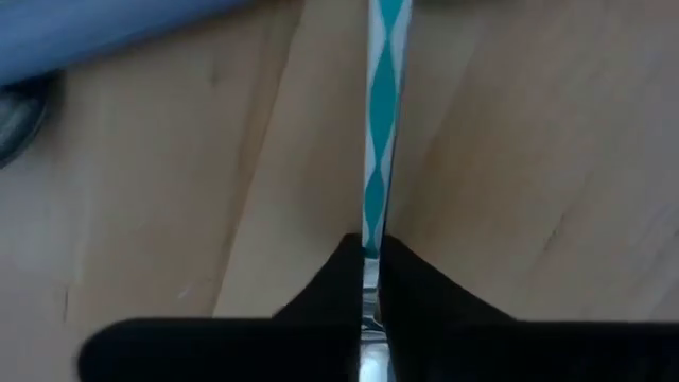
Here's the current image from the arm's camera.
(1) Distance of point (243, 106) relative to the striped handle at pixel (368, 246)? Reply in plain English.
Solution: The actual distance between the striped handle at pixel (368, 246) and point (243, 106) is close to 0.051 meters.
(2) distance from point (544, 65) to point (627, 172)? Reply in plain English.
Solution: Straight-line distance, point (544, 65) to point (627, 172): 0.040 meters.
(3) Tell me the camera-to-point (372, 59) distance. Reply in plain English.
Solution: Measured from the camera, point (372, 59) is 0.084 meters away.
